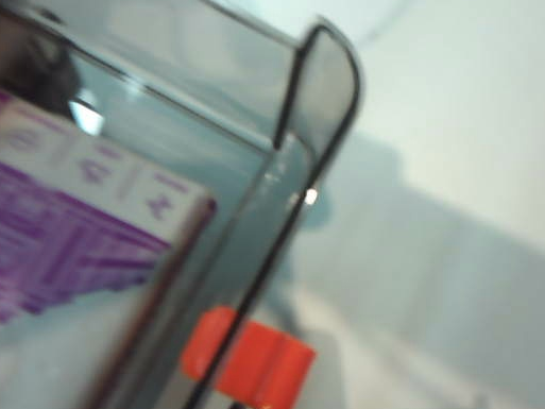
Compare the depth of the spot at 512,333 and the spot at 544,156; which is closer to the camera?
spot at 512,333
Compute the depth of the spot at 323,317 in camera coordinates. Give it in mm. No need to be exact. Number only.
179
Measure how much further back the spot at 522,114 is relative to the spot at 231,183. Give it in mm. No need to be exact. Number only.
30
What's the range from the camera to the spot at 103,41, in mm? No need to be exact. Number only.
208
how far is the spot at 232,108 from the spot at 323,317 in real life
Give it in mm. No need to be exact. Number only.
94
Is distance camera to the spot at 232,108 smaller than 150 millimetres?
no
